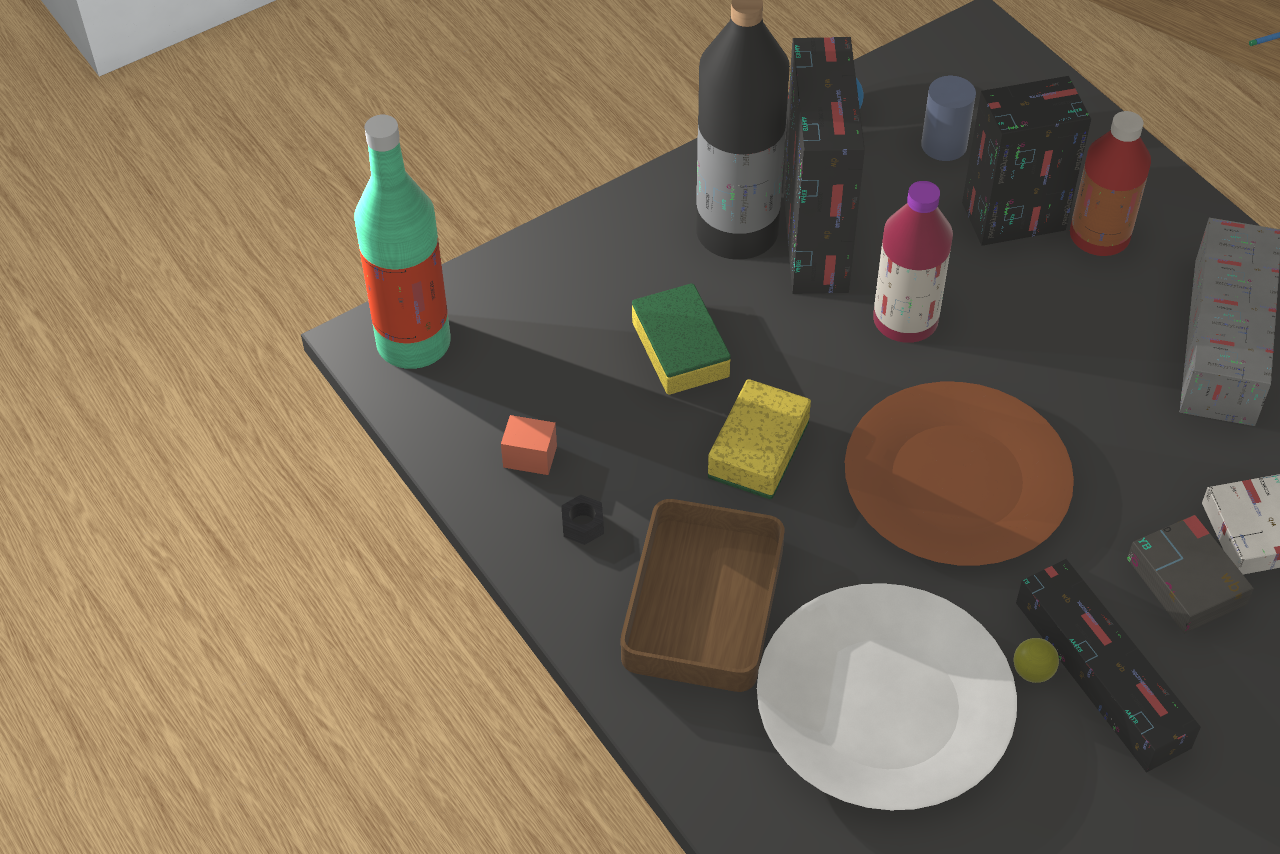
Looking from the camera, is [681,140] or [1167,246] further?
[681,140]

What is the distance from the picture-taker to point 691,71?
332.9cm

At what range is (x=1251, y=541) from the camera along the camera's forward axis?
6.205 ft

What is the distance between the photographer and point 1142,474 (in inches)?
77.66

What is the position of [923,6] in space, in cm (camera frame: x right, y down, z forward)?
(47.5, -70.4, 342.0)

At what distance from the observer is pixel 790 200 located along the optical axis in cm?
211.5

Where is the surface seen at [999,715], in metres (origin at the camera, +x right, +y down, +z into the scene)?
(0.316, 0.253, 1.794)

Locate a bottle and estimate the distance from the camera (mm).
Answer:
[400,256], 1927 mm

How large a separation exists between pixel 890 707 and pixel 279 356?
1421 mm

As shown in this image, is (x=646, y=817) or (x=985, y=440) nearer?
(x=985, y=440)

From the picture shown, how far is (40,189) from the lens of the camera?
10.431 ft

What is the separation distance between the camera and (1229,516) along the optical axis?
1.909m

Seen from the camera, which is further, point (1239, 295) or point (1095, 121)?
point (1095, 121)

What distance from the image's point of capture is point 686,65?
3.338 meters

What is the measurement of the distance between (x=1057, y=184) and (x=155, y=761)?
132.4cm

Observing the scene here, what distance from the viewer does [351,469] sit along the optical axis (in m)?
2.847

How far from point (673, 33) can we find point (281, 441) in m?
1.012

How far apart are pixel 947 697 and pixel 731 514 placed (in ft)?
0.863

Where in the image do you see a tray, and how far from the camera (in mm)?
(703,595), 1889 mm
